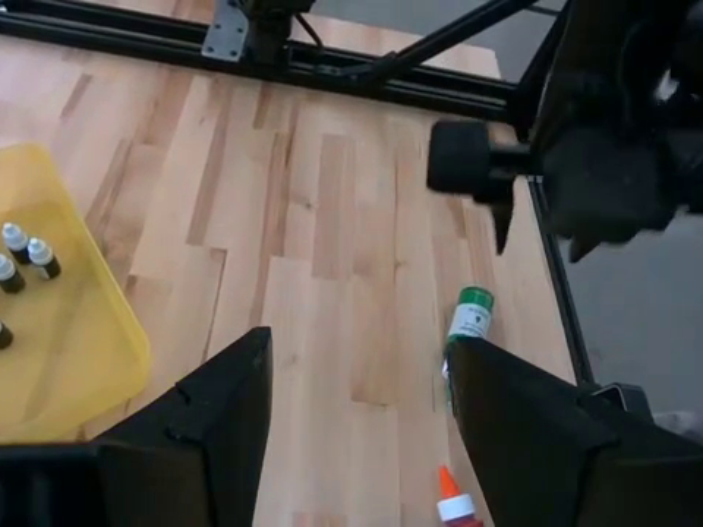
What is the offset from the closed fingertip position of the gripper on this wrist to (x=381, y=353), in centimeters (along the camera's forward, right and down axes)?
(34.6, 2.4, 6.6)

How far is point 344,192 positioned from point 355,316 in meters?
0.161

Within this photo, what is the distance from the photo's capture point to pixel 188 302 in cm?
43.9

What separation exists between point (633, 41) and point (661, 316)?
1.732 meters

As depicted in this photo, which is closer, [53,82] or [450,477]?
[450,477]

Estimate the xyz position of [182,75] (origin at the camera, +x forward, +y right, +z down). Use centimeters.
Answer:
(60.4, -22.0, -24.5)

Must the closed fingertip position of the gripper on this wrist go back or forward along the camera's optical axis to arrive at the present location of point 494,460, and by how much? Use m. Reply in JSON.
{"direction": "back", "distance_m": 0.024}

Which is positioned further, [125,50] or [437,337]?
[125,50]

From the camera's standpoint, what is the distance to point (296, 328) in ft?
1.476

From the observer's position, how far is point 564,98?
0.898ft

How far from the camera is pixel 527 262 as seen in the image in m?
0.559

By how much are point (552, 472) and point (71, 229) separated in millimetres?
493

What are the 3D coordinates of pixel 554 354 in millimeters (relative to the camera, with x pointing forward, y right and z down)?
(498, 207, 94)

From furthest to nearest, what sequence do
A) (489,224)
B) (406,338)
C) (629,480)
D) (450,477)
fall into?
(489,224), (406,338), (450,477), (629,480)

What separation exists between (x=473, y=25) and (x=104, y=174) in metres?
0.458

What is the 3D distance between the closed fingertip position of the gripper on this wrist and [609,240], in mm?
218

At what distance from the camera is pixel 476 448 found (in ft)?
0.301

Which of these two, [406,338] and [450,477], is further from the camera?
[406,338]

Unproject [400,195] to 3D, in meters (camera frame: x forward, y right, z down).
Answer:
(0.572, 0.057, -0.081)

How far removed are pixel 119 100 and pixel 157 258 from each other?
0.237m

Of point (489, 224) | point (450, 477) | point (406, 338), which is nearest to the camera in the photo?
point (450, 477)

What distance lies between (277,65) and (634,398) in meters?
0.553

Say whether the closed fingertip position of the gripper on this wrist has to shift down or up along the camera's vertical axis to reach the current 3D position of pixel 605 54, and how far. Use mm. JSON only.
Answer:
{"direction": "up", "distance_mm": 129}

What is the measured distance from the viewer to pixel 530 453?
0.242ft

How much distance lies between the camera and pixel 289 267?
0.485 m

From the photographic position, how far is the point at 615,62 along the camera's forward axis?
0.833ft

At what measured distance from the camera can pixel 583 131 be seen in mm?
276
